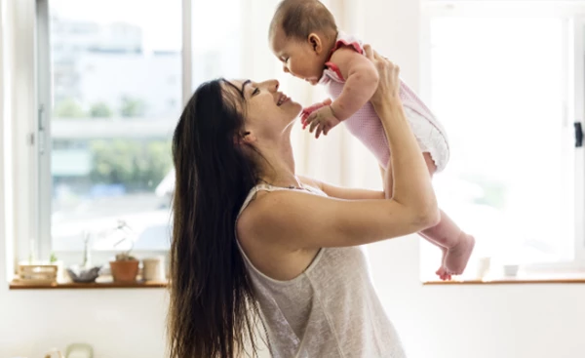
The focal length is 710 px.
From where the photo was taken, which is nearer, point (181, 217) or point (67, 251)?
point (181, 217)

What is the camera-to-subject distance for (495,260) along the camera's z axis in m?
3.20

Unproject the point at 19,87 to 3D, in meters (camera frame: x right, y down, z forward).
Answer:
(-1.21, -0.41, 3.16)

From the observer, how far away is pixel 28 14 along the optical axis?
124 inches

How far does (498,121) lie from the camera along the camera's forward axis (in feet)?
10.7

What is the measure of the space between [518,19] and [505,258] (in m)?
1.10

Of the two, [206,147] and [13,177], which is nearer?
[206,147]

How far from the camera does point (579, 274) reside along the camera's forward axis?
124 inches

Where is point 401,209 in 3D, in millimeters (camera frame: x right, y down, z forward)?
(211, 59, 1380)

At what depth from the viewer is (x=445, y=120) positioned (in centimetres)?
324

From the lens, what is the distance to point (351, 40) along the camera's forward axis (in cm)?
162

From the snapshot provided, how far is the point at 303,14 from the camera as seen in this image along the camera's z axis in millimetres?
1626

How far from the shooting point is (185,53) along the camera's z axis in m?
3.21

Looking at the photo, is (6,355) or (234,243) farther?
(6,355)

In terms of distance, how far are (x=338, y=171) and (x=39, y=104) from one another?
1418 mm

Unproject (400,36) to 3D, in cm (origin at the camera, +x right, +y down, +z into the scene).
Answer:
(43, -57, 284)

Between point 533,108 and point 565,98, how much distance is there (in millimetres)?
154

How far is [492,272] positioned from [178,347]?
6.39ft

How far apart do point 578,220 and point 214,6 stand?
1.93m

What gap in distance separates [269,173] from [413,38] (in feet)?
5.03

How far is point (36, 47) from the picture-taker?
3.20m
